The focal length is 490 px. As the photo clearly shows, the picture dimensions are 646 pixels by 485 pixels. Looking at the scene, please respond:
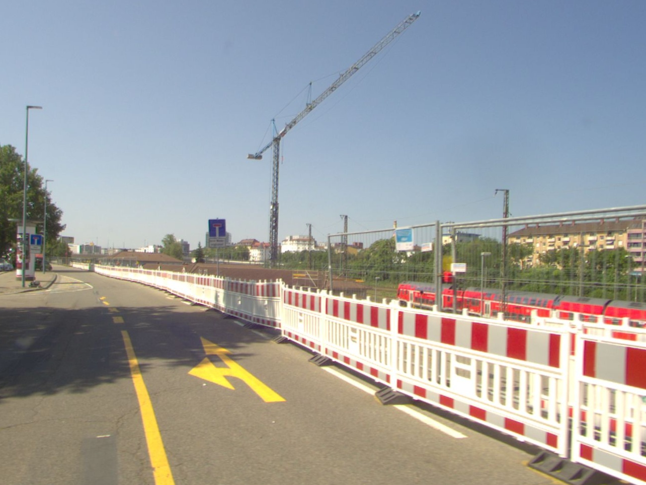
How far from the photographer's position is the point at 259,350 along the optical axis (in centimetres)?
869

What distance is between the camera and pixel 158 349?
27.8 ft

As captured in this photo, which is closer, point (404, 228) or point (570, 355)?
point (570, 355)

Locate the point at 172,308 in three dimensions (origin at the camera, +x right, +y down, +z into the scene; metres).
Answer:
(-5.06, 2.13, 16.17)

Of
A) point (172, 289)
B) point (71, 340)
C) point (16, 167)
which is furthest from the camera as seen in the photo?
point (16, 167)

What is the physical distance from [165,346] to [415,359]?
4.45 meters

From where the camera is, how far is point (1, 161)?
66863 mm

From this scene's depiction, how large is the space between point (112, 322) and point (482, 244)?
32.2ft

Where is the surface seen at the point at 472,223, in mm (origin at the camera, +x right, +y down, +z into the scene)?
(1624, -192, 5648)

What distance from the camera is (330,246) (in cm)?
928

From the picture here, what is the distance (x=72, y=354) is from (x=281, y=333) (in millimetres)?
4394

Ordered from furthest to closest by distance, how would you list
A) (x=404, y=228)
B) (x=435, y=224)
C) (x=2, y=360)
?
1. (x=2, y=360)
2. (x=404, y=228)
3. (x=435, y=224)

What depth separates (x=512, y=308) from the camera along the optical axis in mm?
65175

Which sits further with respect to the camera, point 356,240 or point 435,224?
point 356,240

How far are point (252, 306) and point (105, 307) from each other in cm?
668

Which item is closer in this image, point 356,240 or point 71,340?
point 356,240

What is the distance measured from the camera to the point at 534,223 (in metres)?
5.16

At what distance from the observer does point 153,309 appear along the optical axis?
1544cm

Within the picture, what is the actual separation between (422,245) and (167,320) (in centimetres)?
847

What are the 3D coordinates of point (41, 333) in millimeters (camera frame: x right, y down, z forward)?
(-6062, 1875, 10027)

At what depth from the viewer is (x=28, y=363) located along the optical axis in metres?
7.13

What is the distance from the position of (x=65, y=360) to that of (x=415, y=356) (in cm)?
580

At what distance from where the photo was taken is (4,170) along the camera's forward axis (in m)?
65.4
